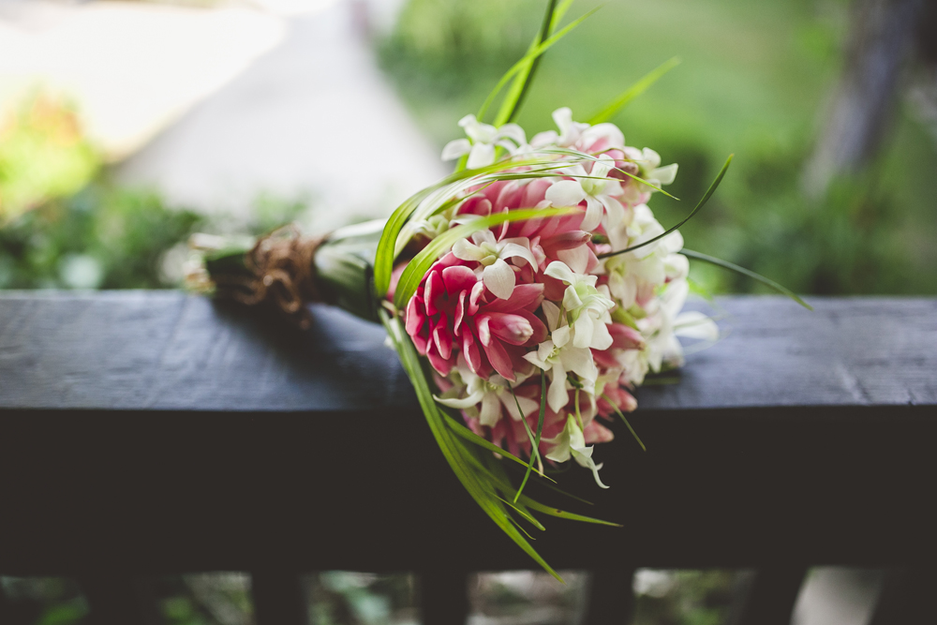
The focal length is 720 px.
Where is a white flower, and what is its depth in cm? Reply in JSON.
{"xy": [562, 360], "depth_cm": 41.1}
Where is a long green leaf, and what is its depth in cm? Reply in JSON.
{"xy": [452, 446], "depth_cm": 42.6}
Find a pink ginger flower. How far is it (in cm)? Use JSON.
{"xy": [473, 320], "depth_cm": 41.3}
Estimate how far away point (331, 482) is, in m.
0.526
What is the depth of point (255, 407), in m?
0.509
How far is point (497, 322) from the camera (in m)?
0.403
